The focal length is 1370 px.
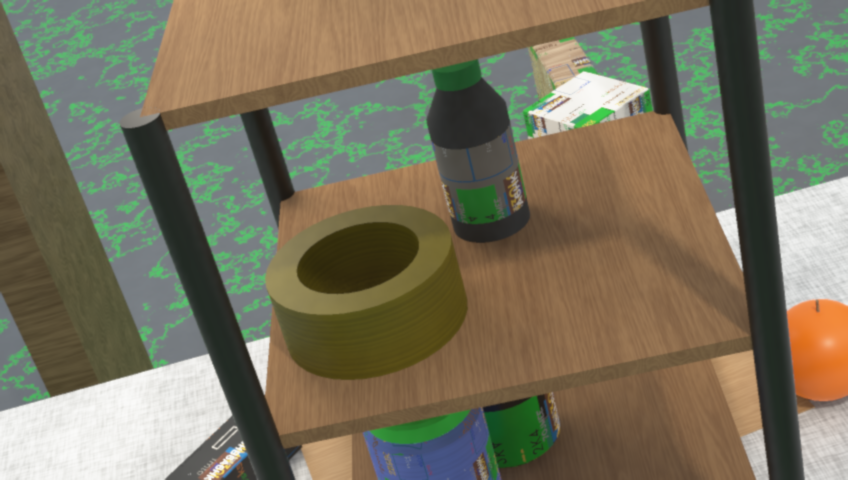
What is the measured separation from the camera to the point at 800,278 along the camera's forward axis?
1151 millimetres

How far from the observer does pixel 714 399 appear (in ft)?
3.38

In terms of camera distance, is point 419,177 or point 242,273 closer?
point 419,177

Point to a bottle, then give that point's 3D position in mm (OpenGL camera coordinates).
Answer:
(476, 155), at (33, 53, -859)

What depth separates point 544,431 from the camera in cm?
100.8

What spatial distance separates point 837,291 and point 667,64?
0.939 ft

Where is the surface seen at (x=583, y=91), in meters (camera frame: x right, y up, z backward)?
(0.125, 0.117, -1.078)

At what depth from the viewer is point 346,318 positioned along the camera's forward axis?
2.548 ft

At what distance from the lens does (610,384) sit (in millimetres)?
1073

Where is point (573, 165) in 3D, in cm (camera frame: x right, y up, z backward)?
(10.4, 5.2, -95.3)

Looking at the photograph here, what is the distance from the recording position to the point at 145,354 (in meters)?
2.71

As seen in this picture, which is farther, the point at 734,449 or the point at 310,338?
the point at 734,449

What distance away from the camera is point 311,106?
3775 millimetres

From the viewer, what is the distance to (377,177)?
3.289 feet

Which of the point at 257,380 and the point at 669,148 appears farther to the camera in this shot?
the point at 669,148

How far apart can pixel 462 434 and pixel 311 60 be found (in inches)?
11.79

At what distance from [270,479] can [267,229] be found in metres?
2.50

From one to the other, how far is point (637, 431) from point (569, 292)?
23.5cm
